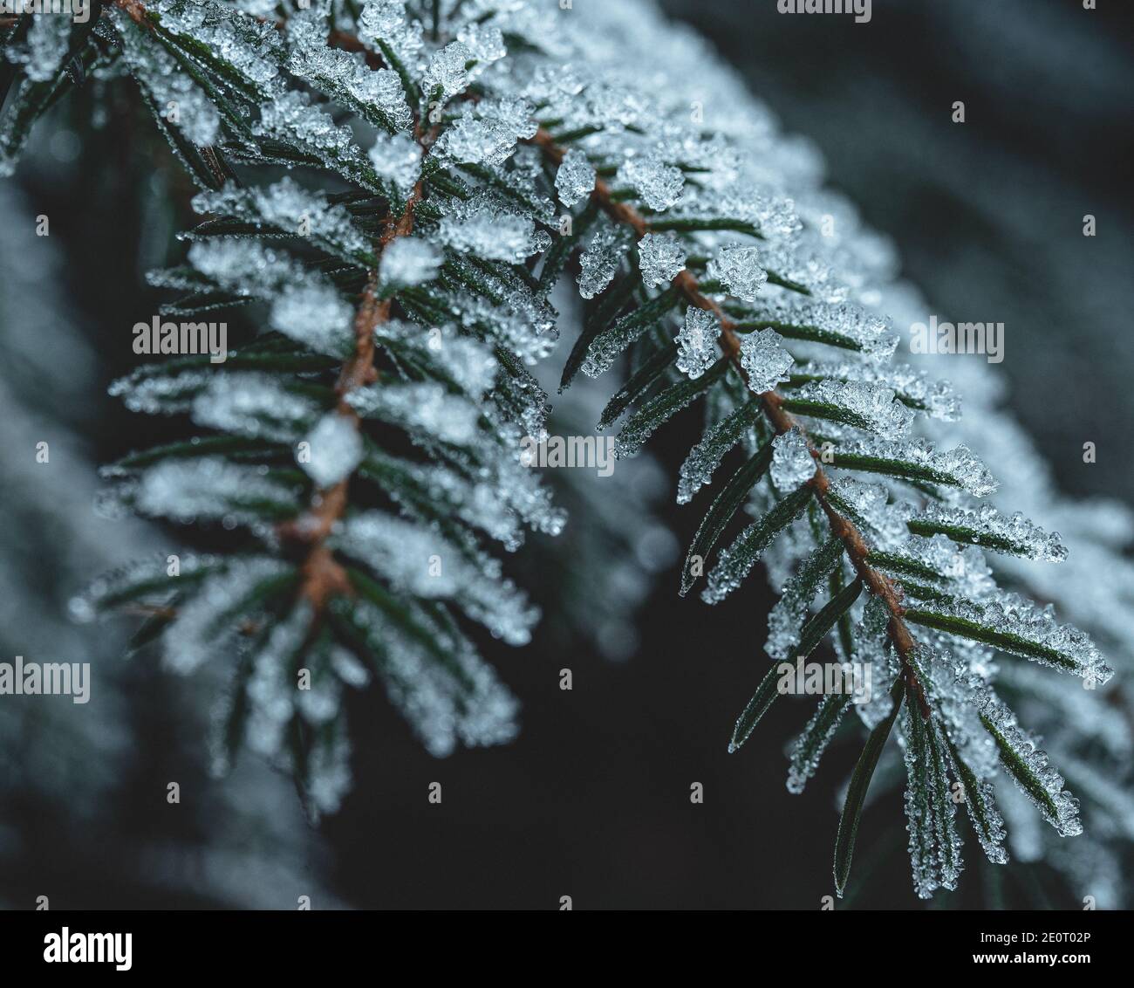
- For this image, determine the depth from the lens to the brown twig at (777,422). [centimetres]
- About 8.1 centimetres.
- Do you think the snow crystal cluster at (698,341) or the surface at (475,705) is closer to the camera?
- The surface at (475,705), it seems.
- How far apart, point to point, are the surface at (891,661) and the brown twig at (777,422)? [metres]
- Close to 0.019 metres.
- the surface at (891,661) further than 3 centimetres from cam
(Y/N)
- Y
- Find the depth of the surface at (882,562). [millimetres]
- It's roughly 76 millimetres from the lens.
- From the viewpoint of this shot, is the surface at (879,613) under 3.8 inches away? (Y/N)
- Y
